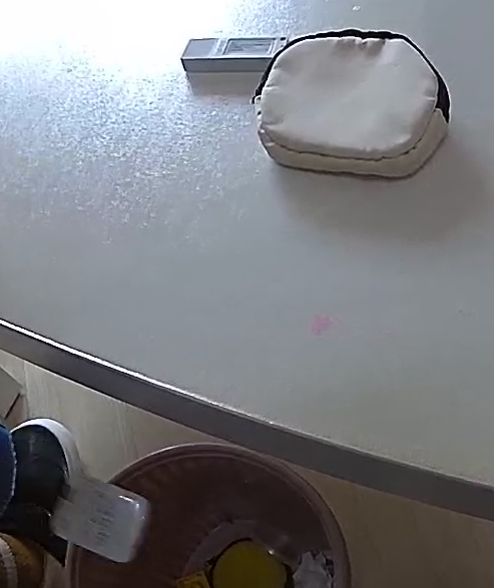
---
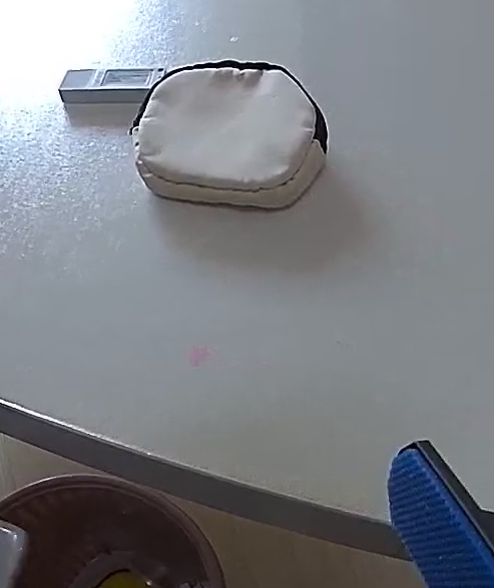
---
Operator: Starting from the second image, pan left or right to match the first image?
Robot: left
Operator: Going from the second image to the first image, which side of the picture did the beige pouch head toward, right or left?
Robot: right
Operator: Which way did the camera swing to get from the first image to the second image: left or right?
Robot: right
